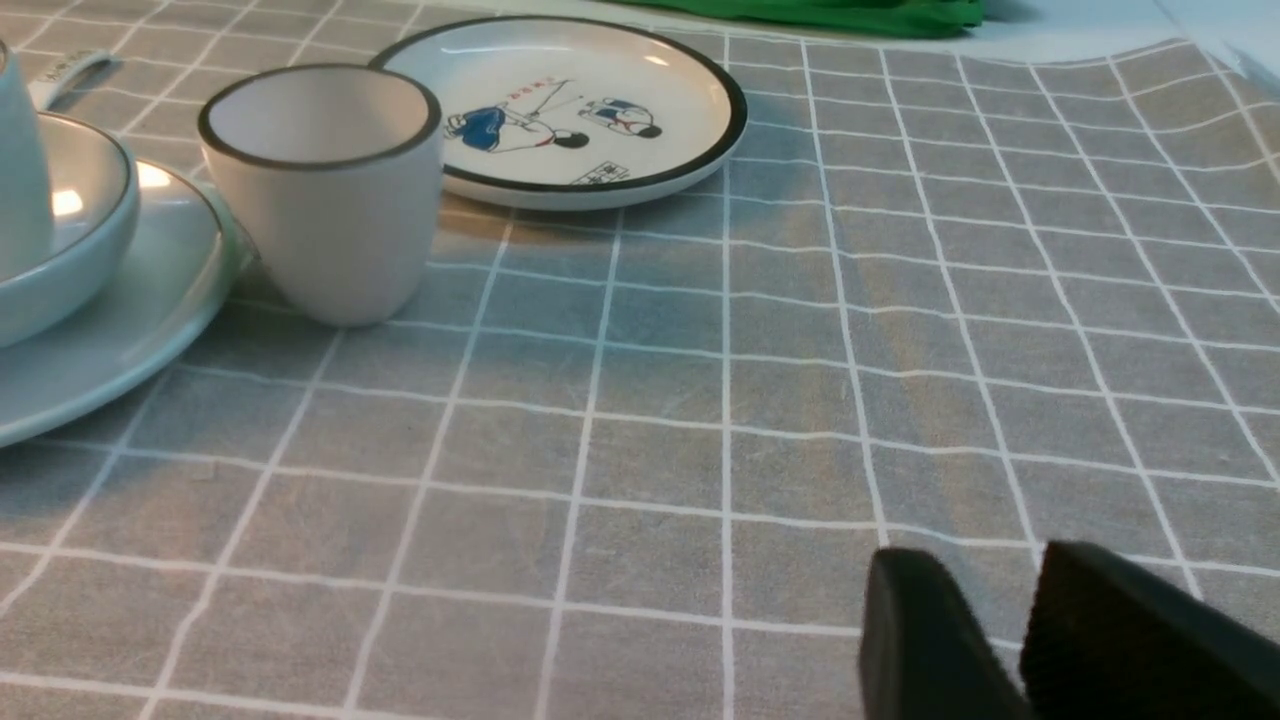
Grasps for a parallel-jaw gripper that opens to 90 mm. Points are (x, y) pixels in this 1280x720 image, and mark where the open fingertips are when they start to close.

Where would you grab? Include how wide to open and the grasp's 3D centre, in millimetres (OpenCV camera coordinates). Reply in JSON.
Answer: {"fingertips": [[195, 200], [463, 175]], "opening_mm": 90, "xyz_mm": [-114, -67, 322]}

